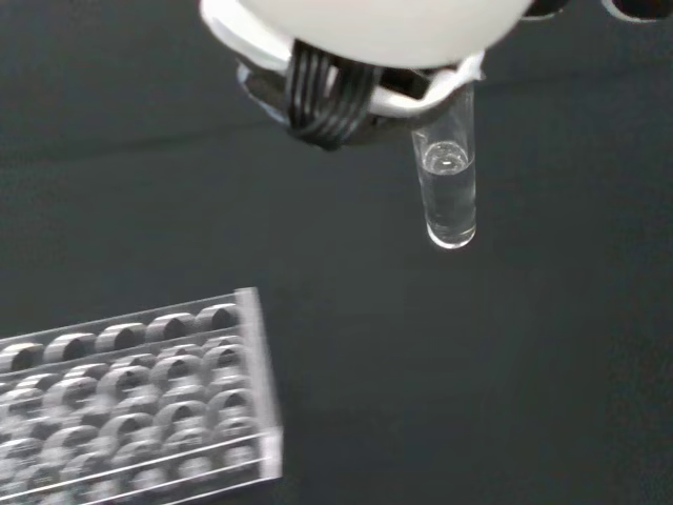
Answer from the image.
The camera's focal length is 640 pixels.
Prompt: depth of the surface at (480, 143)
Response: approximately 527 mm

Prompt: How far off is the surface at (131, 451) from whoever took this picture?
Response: approximately 357 mm

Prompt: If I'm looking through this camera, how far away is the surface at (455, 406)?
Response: approximately 393 mm

